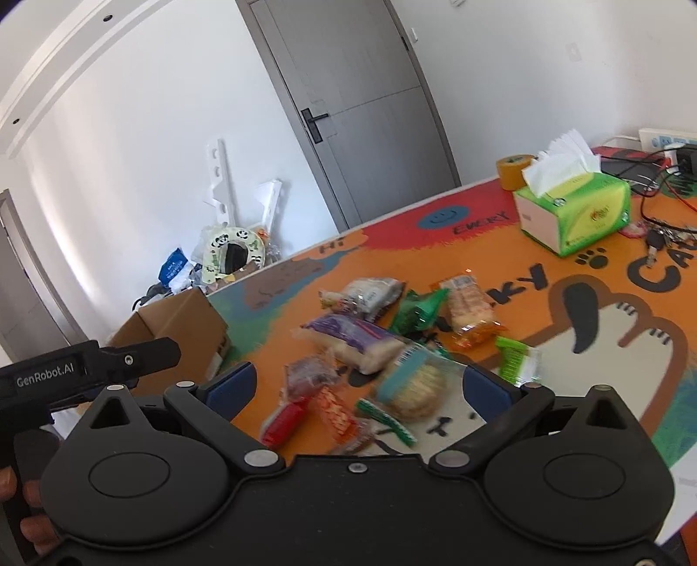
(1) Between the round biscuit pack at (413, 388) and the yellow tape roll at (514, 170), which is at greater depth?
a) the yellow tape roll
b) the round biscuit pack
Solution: a)
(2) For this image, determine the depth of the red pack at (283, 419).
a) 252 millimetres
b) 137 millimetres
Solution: a)
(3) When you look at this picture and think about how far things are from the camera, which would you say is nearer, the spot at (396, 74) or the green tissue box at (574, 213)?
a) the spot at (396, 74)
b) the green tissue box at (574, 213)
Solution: b)
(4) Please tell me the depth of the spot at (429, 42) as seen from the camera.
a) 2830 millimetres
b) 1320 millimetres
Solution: b)
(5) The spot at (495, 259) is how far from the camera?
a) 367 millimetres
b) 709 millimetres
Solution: a)
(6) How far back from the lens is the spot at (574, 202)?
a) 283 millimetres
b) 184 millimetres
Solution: a)
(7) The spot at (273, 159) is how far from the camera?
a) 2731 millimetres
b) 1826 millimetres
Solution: b)
